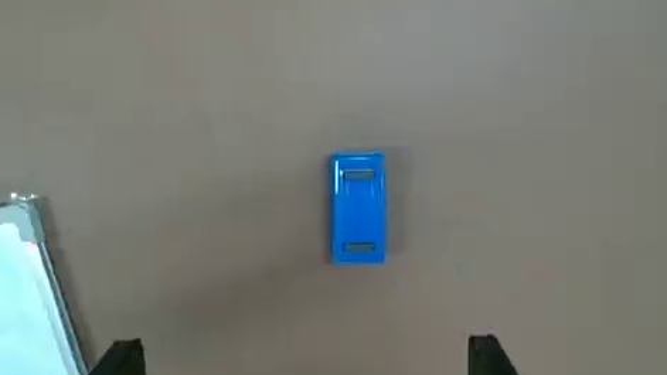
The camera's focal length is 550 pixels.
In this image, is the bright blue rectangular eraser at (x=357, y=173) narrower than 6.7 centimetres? yes
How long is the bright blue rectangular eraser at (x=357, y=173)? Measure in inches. 4.2
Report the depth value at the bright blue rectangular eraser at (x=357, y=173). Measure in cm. 52.1
